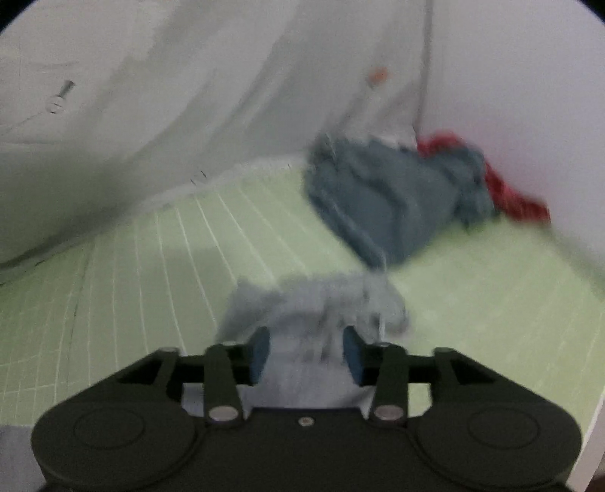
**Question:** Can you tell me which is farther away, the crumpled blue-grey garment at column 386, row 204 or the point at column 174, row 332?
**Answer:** The crumpled blue-grey garment at column 386, row 204 sits farther back.

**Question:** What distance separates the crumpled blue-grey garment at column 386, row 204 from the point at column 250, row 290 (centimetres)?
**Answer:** Best guess: 20.2 cm.

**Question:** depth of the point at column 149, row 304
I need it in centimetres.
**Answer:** Depth: 27.3 cm.

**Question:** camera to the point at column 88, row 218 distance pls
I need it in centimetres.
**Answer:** Looks like 36.6 cm.

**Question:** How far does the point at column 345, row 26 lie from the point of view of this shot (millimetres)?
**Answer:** That's 380 mm.

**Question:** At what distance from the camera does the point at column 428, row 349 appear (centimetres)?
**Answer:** Maybe 23.3 cm.

